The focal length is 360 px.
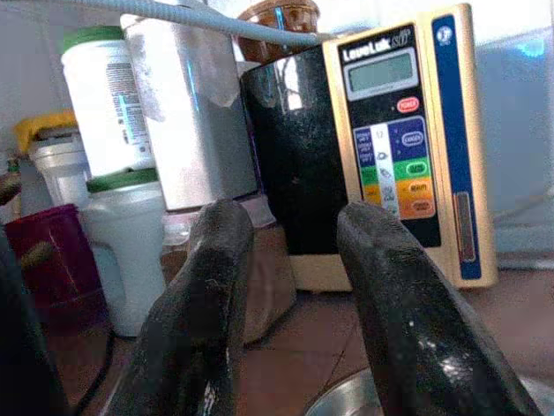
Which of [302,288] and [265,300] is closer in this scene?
[265,300]

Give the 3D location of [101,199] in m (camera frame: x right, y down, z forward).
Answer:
(-0.199, -0.010, 0.403)

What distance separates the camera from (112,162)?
0.41 m

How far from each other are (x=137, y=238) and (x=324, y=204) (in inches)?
8.21

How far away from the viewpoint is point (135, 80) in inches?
14.92

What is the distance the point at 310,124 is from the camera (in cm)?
37.8

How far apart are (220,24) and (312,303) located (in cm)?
30.9

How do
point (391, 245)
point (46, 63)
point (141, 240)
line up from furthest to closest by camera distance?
point (46, 63)
point (141, 240)
point (391, 245)

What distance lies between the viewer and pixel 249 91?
1.342ft

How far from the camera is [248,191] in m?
0.39

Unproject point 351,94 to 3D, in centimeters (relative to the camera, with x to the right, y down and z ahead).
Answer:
(7.4, -11.4, 35.5)

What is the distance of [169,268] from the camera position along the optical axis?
0.36 meters

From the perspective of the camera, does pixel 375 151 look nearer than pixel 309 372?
No

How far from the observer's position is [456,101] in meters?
0.32

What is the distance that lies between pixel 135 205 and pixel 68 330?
0.20 metres

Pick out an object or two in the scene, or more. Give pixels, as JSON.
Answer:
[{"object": "water ioniser", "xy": [390, 139]}]

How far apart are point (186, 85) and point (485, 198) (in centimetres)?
30.7

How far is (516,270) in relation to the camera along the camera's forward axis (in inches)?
16.09
